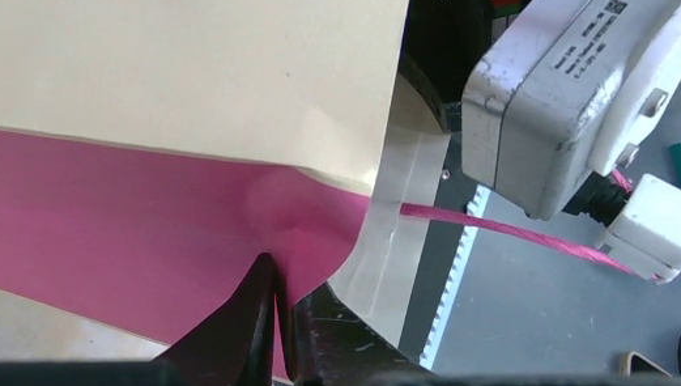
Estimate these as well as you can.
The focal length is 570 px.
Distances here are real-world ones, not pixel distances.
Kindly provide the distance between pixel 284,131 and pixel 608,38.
6.1cm
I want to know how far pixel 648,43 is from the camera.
10.5cm
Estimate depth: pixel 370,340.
8.9cm
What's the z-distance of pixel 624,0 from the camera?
10.9cm
